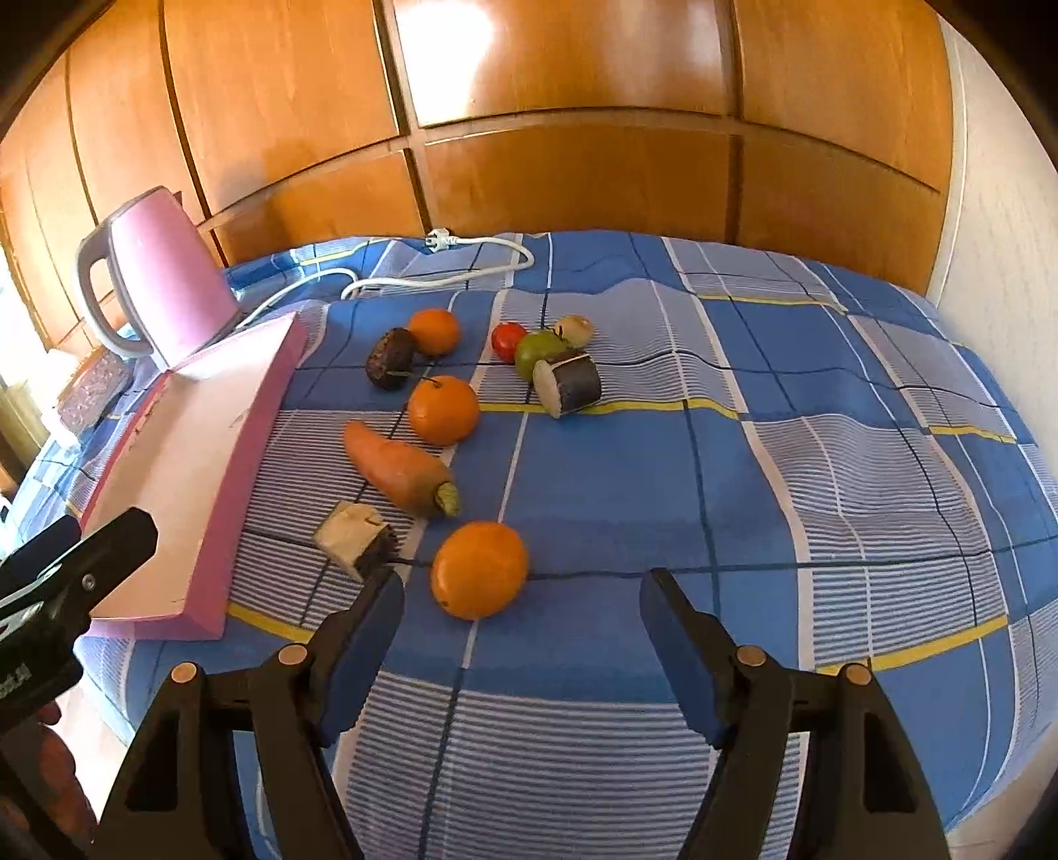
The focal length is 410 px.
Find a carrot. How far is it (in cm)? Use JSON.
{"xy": [409, 475], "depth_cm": 17.6}
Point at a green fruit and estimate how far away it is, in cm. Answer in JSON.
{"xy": [541, 344], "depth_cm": 23.6}
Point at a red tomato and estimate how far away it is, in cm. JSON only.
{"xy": [508, 335], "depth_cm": 26.0}
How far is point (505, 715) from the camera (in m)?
0.122
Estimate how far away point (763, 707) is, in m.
0.053
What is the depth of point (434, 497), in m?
0.175
